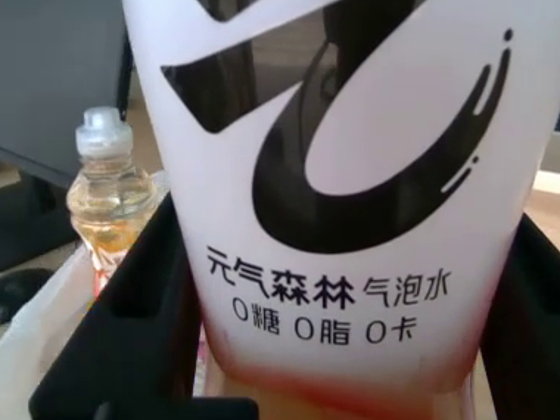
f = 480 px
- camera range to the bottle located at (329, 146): 2.4 inches
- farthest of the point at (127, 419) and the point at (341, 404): the point at (341, 404)
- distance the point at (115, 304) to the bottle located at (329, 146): 1.9 inches
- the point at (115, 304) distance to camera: 3.3 inches
